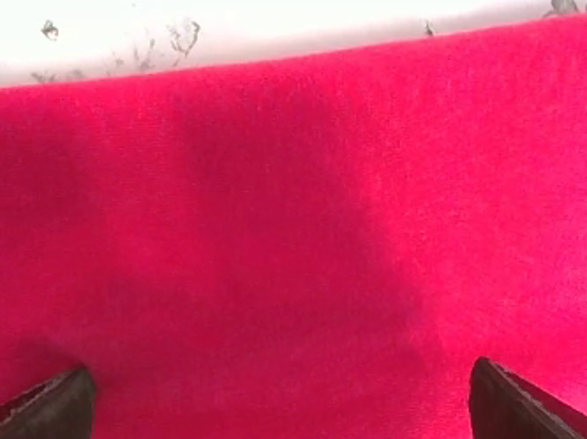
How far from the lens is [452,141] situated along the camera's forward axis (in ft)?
0.470

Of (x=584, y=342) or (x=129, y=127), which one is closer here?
(x=129, y=127)

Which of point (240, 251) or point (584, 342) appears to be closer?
point (240, 251)

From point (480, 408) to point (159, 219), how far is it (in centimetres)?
7.5

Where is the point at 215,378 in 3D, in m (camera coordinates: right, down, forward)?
(-0.017, 0.035, 0.148)

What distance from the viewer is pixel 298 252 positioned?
5.70 inches

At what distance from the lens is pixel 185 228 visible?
0.138 m

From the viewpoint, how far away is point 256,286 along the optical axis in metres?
0.145

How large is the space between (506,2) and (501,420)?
3.38 inches

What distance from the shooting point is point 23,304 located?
5.33 inches

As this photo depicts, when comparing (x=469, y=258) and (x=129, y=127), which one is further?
(x=469, y=258)

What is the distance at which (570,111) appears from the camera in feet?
0.480

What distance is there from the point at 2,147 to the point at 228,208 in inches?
1.69

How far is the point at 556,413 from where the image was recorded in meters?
0.109

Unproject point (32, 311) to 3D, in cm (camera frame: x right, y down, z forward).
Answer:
(-5.2, 1.8, 13.6)

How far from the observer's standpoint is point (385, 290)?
0.151 meters

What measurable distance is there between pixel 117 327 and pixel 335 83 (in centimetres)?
6.5

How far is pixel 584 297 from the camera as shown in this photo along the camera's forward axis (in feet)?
0.531

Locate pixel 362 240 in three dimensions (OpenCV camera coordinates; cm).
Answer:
(1.4, 0.5, 14.6)

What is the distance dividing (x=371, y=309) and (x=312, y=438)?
0.106 feet

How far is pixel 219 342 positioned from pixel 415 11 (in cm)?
8.0
